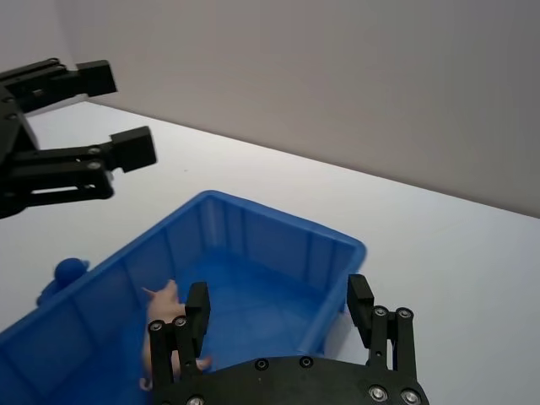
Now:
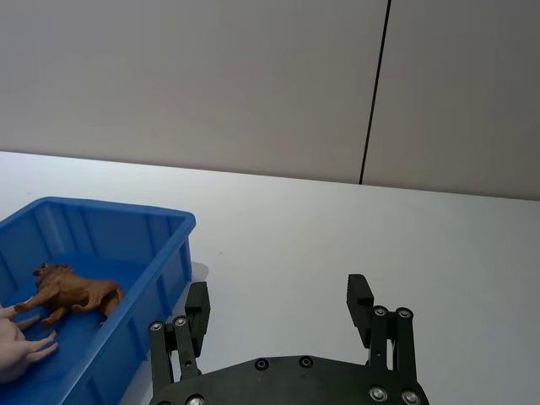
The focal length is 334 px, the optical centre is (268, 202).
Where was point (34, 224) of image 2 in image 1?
[196, 215]
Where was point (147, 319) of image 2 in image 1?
hidden
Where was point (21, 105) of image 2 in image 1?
[187, 81]
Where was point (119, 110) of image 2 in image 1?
[276, 96]
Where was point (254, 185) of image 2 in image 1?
[412, 200]
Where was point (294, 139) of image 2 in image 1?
[475, 154]
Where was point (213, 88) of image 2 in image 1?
[387, 82]
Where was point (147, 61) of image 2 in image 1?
[318, 46]
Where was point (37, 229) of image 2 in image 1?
[199, 221]
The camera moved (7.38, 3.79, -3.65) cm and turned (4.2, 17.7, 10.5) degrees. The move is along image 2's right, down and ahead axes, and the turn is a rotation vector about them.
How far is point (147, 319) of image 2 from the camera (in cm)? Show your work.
In image 1: hidden, so can't triangulate
Estimated depth ≈ 26.4 cm
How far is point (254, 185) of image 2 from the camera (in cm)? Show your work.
In image 1: (412, 200)
Lens distortion: small
Corrected for the turn = (412, 200) rotated by (-4.2, -17.7, -10.5) degrees = (301, 209)
Parallax in x = 301 − 254 = 47 px
Pixels from centre = 301 − 268 = 33 px
Depth = (focal length × move right − pixels from centre × move ahead) ÷ parallax = (334 × 7.38 − 33 × (-3.65)) ÷ 47 = (2464.92 − (-120.45)) ÷ 47 = 2585.37 ÷ 47 = 55.0 cm
